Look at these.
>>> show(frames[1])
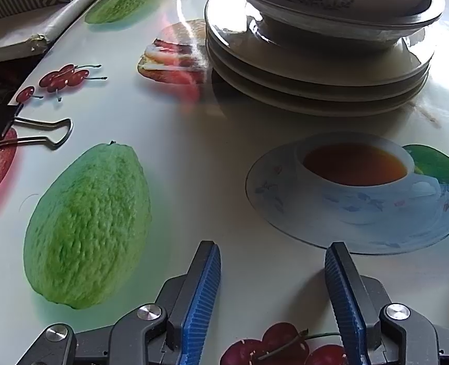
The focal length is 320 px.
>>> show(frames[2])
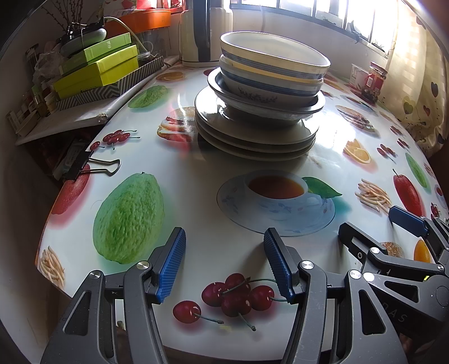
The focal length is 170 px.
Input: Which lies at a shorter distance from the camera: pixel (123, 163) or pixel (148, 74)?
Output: pixel (123, 163)
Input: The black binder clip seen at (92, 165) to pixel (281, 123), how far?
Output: 22.5 centimeters
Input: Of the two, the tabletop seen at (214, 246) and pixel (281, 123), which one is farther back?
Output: pixel (281, 123)
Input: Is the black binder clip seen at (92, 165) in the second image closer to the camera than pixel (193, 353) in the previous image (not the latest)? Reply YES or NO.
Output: NO
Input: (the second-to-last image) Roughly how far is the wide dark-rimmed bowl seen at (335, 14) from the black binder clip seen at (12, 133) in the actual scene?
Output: 21.9 centimeters
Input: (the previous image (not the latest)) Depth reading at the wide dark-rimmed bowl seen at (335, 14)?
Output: 12.5 centimeters
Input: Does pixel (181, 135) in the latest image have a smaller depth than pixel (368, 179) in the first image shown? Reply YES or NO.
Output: NO
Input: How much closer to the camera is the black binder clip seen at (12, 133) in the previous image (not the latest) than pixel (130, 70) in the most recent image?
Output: 13.7 centimeters
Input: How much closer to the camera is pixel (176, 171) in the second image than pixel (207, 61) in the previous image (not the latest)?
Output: 4.1 centimeters
